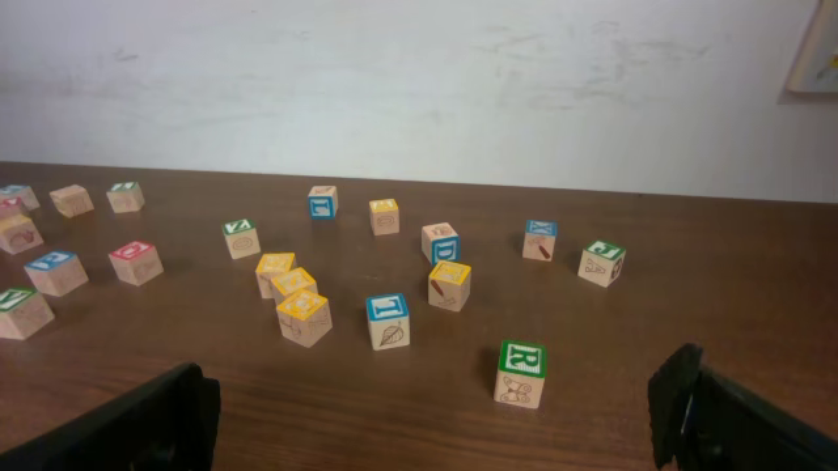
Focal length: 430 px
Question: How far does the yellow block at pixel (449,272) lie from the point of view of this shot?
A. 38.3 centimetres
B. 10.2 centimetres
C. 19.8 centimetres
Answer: A

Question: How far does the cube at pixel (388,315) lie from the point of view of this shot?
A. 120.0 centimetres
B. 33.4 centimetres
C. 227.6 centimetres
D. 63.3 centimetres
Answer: B

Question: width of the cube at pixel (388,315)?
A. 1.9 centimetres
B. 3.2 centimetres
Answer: B

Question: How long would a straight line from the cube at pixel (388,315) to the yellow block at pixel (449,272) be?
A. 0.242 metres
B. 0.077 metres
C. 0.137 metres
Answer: B

